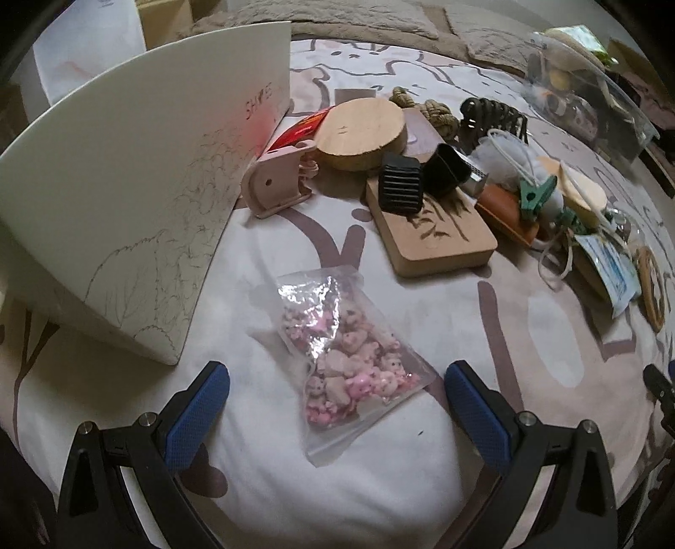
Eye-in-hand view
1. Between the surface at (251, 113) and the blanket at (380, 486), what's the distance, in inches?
8.8 inches
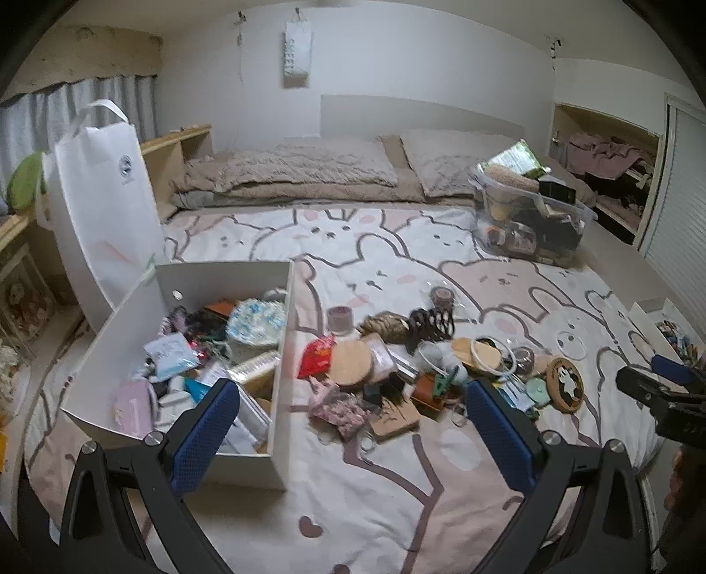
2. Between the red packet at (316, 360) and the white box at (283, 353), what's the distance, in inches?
4.2 inches
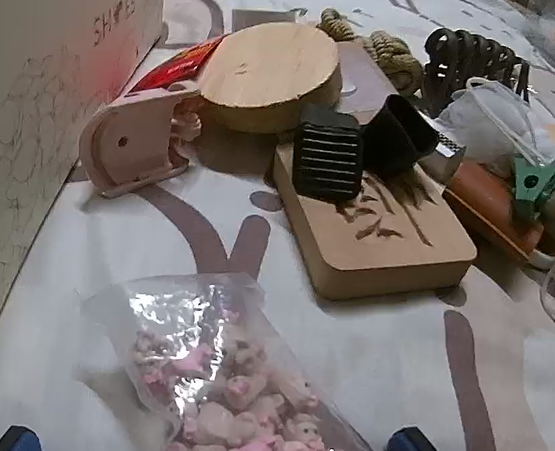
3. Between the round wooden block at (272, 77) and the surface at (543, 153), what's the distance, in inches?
5.1 inches
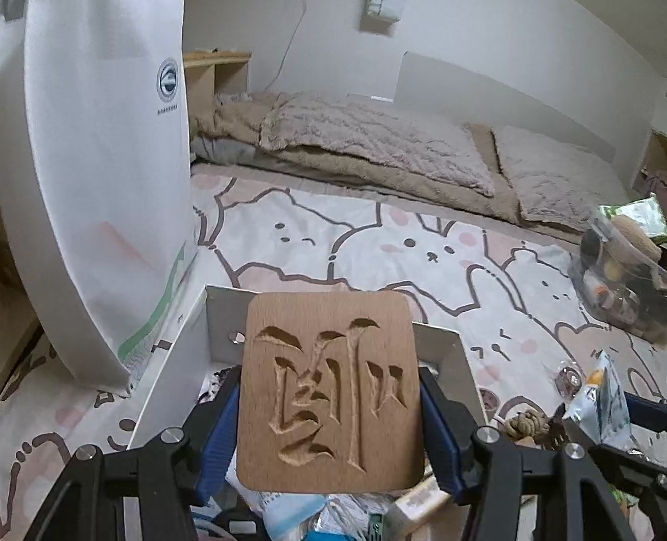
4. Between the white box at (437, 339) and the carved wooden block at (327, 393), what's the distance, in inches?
9.3 inches
